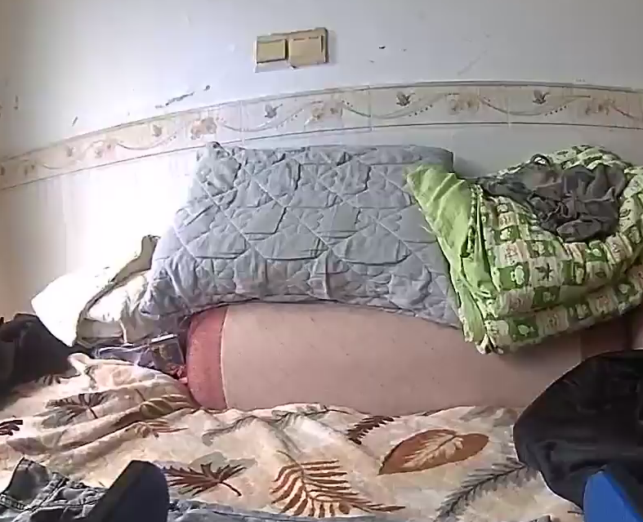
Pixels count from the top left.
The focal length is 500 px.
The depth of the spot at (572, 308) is 70.0 centimeters.
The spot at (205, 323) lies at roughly 92.7 centimeters from the camera.
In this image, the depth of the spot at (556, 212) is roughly 75.0 centimeters.
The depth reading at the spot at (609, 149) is 97.1 centimeters.
